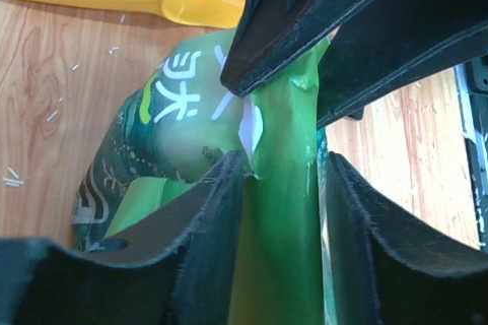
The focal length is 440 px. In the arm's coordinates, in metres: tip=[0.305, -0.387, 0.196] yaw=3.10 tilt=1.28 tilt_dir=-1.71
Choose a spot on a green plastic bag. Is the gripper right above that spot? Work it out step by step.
Green plastic bag: at (185, 121)
Where the gripper would land: (282, 161)
Gap right in the image ≈ -0.032 m
Gap up in the image ≈ 0.020 m
Image right, in the arm's axes = (cos(yaw), sin(yaw)) = (cos(3.10), sin(3.10)) = (-0.999, 0.042)
Image up, in the arm's axes = (-sin(yaw), cos(yaw)) = (-0.042, -0.999)
Move = gap right × image right + gap up × image up = -0.032 × (-0.999, 0.042) + 0.020 × (-0.042, -0.999) = (0.031, -0.021) m
Goal = tip + move = (0.305, -0.387) + (0.031, -0.021) = (0.336, -0.408) m
Length of the move = √(0.031² + (-0.021)²) = 0.037 m
Lined up (within 0.02 m)? 0.037 ≥ 0.02, so no
